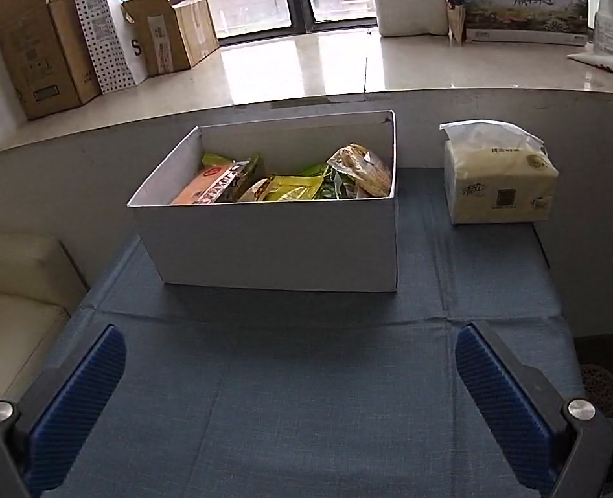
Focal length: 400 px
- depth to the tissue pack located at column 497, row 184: 0.426 meters
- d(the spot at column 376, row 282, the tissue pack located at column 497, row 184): 0.187 meters
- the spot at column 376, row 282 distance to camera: 0.410 meters
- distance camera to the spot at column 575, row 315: 0.746 meters
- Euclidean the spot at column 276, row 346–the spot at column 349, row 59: 0.546 meters
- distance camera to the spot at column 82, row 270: 0.923 meters
